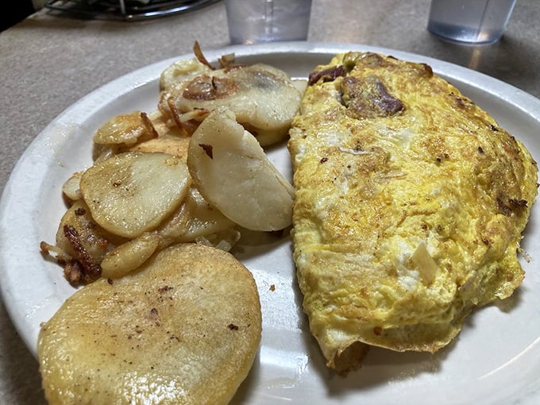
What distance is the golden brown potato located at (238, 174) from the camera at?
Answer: Around 34.6 centimeters.
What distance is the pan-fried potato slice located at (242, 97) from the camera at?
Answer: Around 40.5 centimeters.
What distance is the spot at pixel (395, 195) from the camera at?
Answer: Around 32.7 centimeters.
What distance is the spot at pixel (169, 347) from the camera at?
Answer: Around 29.0 centimeters.
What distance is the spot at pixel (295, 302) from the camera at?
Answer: Around 33.7 centimeters.
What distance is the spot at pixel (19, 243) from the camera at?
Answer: Around 33.7 centimeters.
